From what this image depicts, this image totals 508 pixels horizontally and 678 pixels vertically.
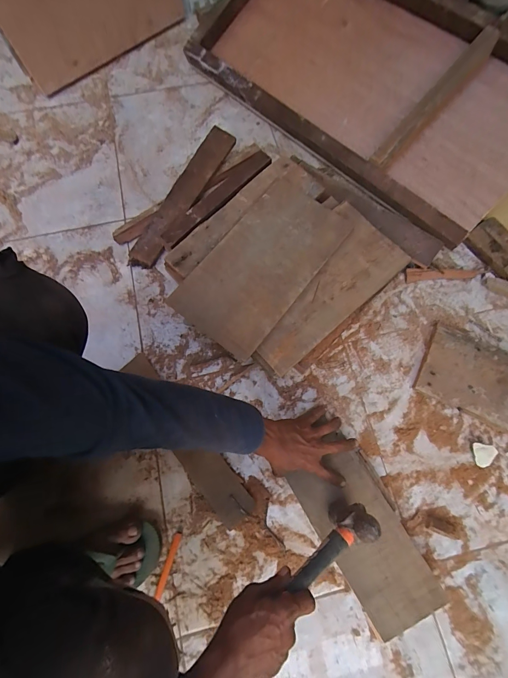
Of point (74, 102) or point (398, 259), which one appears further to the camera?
point (74, 102)

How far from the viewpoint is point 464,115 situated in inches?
26.60

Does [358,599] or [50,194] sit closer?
[358,599]

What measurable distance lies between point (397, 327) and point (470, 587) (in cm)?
45.5

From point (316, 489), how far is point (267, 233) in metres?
0.472

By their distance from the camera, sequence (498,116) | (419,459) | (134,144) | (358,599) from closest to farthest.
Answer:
(358,599) → (419,459) → (498,116) → (134,144)

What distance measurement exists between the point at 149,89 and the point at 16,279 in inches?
31.81

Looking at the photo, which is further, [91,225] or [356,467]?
[91,225]

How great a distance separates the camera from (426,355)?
60.7cm

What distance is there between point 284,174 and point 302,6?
507mm

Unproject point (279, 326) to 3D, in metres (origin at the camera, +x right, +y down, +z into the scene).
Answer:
(0.047, -0.024, 0.566)

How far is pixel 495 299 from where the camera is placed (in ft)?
2.173

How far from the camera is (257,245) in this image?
0.582 meters

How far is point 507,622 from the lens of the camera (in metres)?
0.492

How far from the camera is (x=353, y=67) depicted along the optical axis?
756 millimetres

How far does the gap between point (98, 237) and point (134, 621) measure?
0.694 metres

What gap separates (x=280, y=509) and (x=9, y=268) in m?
0.518

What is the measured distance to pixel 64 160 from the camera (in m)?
0.760

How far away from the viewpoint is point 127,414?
0.275 m

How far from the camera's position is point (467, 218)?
2.209ft

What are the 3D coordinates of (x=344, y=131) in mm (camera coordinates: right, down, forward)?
(220, -504, 748)

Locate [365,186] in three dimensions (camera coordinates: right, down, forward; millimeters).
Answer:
(257, -352, 712)

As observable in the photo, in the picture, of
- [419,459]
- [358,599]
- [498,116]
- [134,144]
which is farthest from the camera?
[134,144]
